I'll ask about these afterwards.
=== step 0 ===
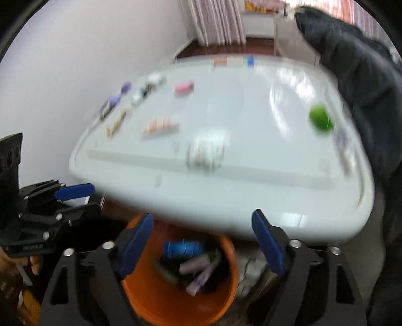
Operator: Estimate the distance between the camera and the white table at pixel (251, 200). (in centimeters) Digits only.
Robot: 17.6
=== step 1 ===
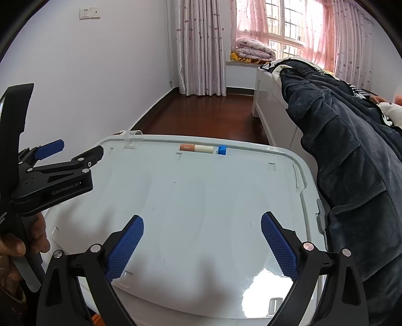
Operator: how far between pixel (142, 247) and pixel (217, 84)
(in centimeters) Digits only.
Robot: 187.3
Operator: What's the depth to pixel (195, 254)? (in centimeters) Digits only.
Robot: 21.3
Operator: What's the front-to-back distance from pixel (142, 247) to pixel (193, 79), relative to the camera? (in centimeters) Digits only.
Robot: 140.0
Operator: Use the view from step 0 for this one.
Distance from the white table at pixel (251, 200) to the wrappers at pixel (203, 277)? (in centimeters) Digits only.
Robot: 30.6
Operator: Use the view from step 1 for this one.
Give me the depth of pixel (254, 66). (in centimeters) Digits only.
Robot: 148.7
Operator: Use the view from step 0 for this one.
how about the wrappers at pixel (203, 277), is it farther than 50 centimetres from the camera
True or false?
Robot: False
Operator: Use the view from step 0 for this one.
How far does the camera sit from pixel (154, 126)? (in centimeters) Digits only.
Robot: 26.2
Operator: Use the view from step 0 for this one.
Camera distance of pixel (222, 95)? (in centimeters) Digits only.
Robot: 28.3
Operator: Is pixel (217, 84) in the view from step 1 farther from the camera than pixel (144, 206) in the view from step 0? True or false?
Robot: True
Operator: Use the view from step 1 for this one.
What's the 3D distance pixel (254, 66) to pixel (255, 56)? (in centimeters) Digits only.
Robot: 14.1
